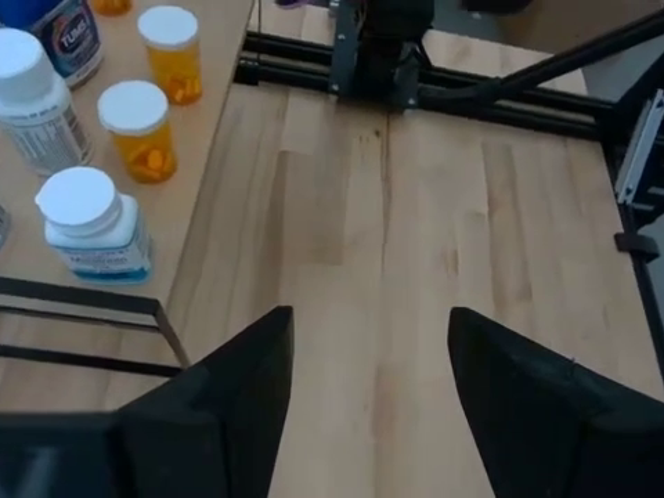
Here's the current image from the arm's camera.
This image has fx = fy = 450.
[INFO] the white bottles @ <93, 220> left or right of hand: left
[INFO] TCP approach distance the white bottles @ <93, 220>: 5.4 inches
